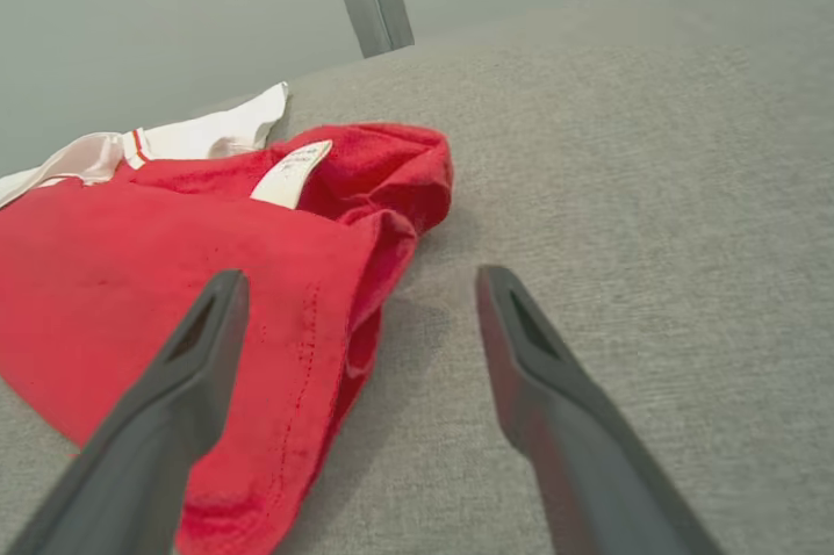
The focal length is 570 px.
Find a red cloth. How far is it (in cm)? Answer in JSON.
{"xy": [85, 267], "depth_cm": 26.4}
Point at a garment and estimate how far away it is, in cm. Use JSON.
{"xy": [224, 134], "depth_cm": 36.0}
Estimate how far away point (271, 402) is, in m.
0.18
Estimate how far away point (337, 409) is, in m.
0.18
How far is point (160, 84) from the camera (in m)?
0.81
